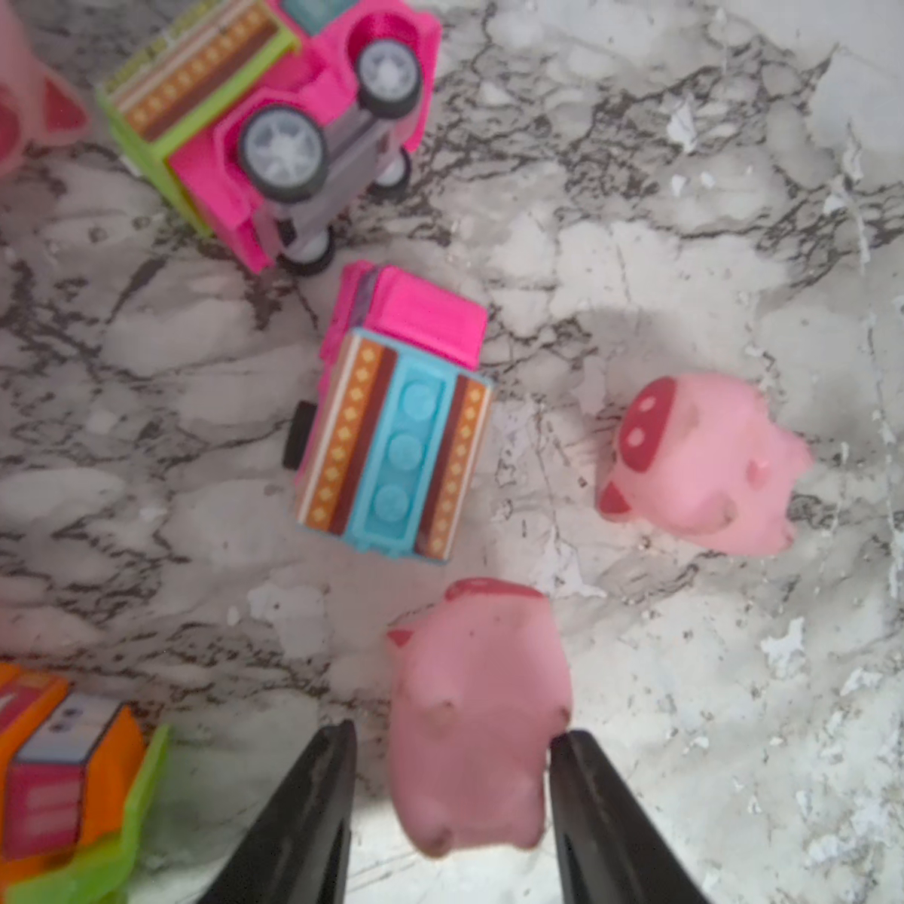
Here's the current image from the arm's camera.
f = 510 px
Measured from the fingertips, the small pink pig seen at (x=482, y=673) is 2.0 cm away.
